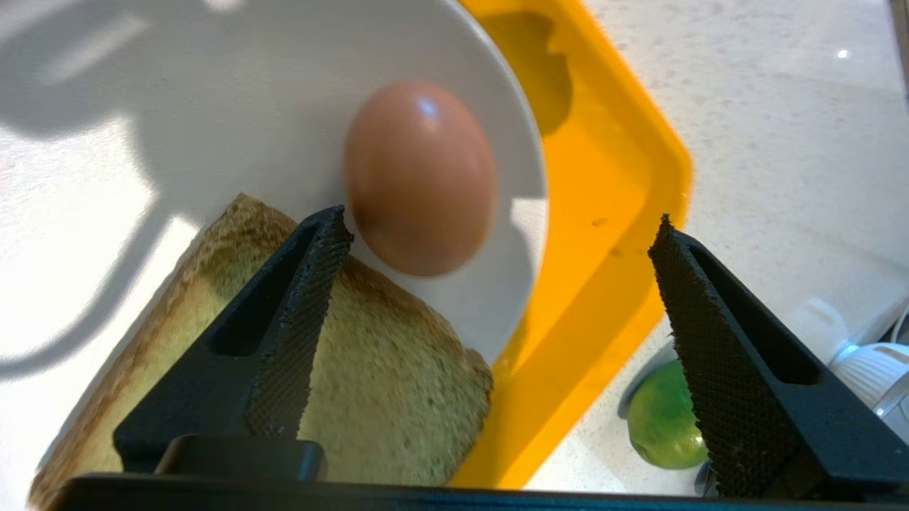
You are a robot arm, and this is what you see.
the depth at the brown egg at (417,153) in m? 0.129 meters
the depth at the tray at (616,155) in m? 0.209 meters
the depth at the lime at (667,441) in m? 0.303 meters
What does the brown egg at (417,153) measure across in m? 0.048 meters
